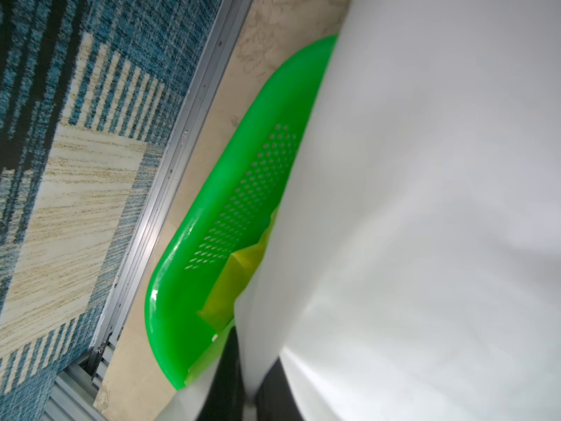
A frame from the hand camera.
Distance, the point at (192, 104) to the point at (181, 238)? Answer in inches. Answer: Around 6.5 in.
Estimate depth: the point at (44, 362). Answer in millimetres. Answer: The camera is 280 mm from the point at (44, 362).
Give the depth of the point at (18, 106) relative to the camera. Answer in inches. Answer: Roughly 5.7 in from the viewpoint.
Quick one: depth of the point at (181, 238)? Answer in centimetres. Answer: Approximately 18.3 cm.
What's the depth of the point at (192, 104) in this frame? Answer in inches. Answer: Looks like 10.6 in.
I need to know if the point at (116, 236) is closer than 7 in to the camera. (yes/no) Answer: No.
